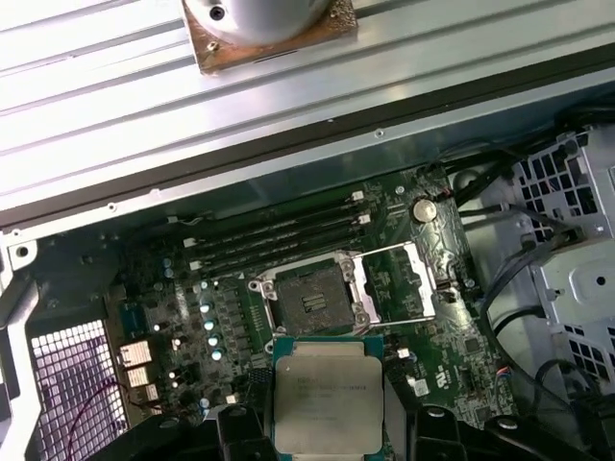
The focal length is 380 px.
1. So is the spot at pixel (574, 20) further from the camera than 0.89 m, would you say? Write 1 for yes and 0 for no.
0
2. So is the spot at pixel (102, 210) further from the camera than 0.098 m, would you say? Write 1 for yes and 0 for no.
1
3. So is the cpu cover at (428, 292) further from the camera than 0.2 m, would you say? Write 1 for yes and 0 for no.
1
4. So is the spot at pixel (443, 91) further from the camera than 0.1 m, would you say? Write 1 for yes and 0 for no.
1
5. So is the spot at pixel (30, 189) further from the camera than 0.2 m, would you say? Write 1 for yes and 0 for no.
1
6. So is the spot at pixel (45, 224) further from the camera than 0.1 m, would you say? Write 1 for yes and 0 for no.
1
